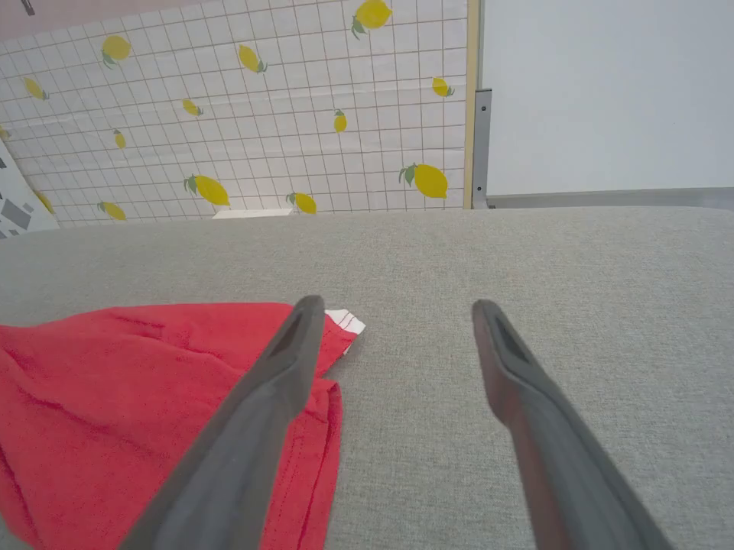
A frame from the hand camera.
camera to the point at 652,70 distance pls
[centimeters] 81
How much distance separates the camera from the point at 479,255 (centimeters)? 34
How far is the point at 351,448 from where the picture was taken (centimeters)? 21
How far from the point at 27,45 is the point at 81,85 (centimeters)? 14
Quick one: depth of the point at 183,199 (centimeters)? 108
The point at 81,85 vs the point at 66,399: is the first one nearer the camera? no
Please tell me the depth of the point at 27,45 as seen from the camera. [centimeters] 89
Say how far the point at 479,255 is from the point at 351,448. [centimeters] 21
